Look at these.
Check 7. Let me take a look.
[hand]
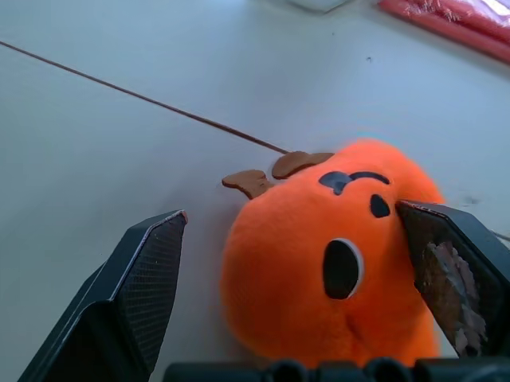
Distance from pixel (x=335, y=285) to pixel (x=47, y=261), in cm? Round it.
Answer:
Roughly 10 cm.
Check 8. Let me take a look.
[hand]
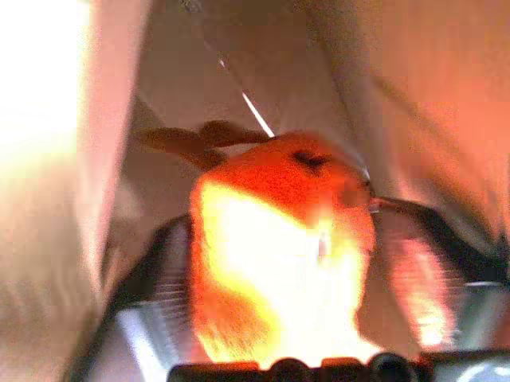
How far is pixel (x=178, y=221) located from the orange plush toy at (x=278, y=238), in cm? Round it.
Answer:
Roughly 3 cm.
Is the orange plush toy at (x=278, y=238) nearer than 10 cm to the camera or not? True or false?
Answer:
True.
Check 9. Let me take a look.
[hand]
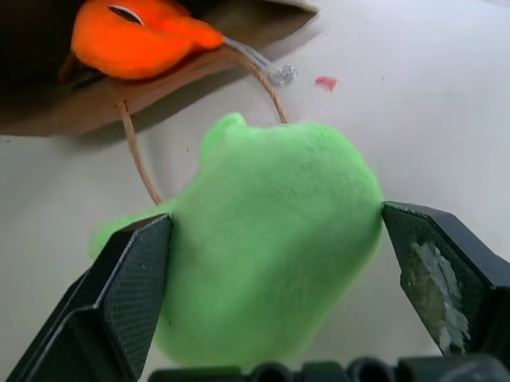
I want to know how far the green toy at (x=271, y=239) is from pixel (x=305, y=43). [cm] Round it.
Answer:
Roughly 16 cm.
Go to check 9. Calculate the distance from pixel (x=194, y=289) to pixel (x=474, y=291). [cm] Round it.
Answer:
Roughly 7 cm.
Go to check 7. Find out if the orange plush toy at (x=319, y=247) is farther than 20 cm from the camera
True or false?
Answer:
False.
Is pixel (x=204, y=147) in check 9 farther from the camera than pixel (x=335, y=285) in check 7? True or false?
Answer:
True.
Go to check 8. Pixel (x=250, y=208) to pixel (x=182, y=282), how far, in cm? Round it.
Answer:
Roughly 3 cm.
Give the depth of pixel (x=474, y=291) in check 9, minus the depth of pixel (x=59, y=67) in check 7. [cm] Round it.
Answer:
-11 cm.
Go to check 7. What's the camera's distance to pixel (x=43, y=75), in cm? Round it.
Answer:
Roughly 16 cm.
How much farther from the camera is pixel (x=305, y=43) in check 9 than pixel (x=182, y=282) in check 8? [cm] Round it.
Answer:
12 cm.
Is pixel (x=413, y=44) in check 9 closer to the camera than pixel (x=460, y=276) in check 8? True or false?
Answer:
False.
